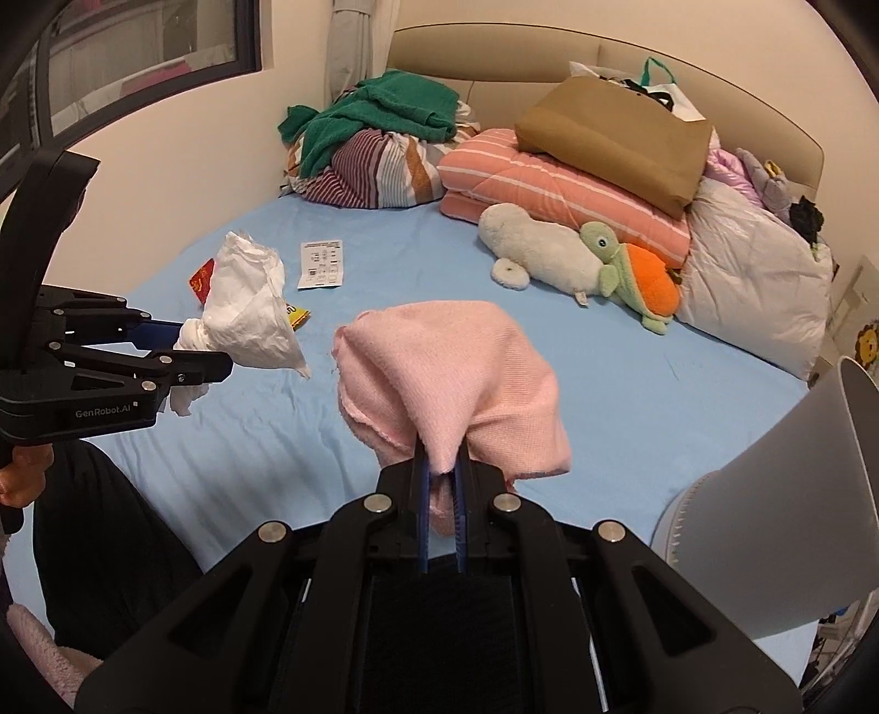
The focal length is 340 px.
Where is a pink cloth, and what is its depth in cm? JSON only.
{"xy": [440, 373], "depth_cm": 10.9}
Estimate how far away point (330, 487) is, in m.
0.352
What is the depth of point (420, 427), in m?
0.105
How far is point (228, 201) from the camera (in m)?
0.853
